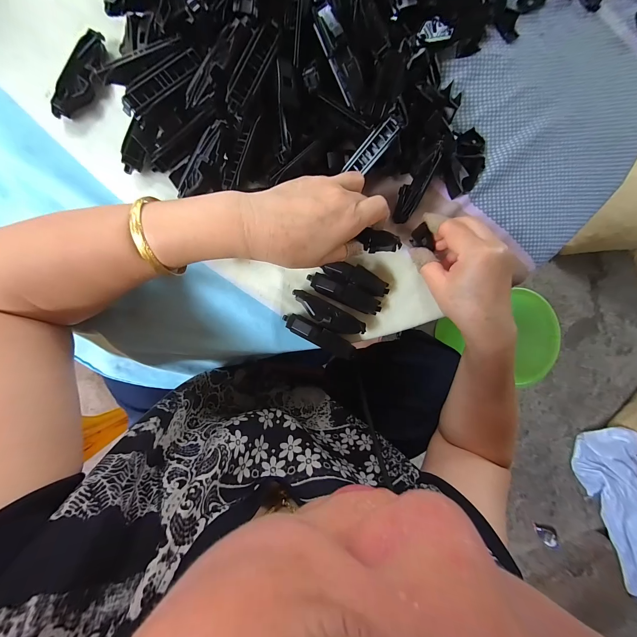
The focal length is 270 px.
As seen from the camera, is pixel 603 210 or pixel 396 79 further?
pixel 603 210

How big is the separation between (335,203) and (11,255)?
8.45 inches

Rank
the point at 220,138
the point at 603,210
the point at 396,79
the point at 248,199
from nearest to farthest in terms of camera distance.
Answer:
the point at 248,199, the point at 220,138, the point at 396,79, the point at 603,210

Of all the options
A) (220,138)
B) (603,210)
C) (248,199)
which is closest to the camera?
(248,199)

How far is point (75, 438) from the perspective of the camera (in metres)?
0.191

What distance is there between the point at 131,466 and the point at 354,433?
10.01 inches

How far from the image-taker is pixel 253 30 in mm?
212

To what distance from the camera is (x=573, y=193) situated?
1.089ft

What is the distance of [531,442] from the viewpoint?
4.249 feet

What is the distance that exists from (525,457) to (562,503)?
0.307 meters

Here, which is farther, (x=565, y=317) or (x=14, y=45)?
(x=565, y=317)

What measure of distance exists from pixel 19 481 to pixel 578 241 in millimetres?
1833

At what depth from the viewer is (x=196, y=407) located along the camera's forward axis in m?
0.297

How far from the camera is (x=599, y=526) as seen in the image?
131.6 centimetres

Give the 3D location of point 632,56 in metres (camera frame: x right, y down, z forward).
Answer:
(0.408, -0.342, 0.353)

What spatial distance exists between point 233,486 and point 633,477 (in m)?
1.909

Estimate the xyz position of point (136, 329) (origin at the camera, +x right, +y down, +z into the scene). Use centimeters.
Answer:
(-17.5, 1.1, 26.2)

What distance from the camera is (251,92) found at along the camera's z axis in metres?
0.218

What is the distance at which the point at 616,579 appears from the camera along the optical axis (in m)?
1.277

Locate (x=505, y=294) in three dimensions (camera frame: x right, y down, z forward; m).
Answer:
(0.162, -0.021, 0.236)

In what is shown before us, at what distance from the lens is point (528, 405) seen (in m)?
1.253

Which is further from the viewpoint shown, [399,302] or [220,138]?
[399,302]

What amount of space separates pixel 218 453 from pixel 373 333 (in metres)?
0.183
